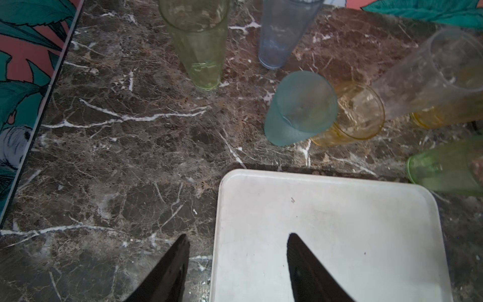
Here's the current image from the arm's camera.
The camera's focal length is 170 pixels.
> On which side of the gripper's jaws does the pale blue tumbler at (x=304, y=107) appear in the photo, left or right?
right
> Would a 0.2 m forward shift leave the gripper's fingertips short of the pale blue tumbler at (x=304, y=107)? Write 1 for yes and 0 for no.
0
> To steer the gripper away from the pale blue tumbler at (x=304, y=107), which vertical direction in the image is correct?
down
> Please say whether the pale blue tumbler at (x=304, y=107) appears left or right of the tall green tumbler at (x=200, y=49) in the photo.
right
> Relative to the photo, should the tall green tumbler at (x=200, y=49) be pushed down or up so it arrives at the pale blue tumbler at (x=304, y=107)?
down
